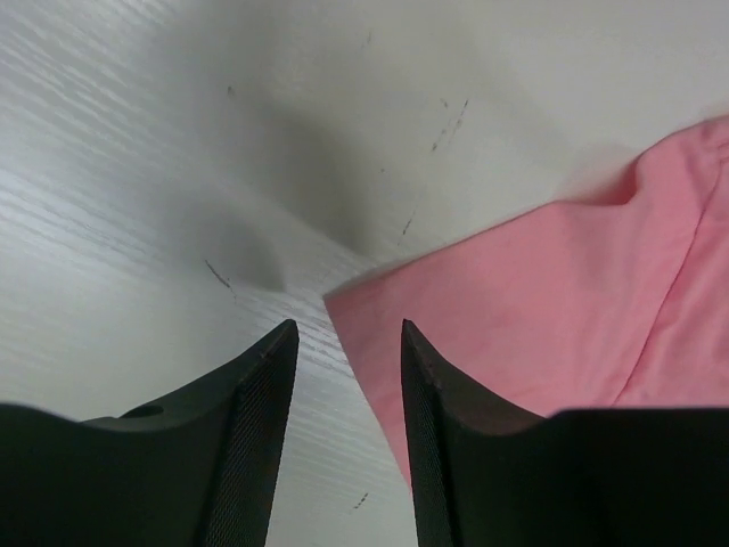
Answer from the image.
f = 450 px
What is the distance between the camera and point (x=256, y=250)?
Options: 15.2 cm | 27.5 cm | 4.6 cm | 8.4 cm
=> 15.2 cm
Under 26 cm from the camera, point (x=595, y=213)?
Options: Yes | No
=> Yes
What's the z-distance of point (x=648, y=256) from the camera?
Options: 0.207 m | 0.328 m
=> 0.207 m
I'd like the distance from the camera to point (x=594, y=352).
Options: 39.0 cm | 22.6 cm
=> 22.6 cm
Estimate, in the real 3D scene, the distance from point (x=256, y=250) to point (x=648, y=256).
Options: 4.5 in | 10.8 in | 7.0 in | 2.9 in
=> 7.0 in
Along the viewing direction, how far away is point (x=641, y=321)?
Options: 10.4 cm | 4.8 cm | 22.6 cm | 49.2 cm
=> 22.6 cm
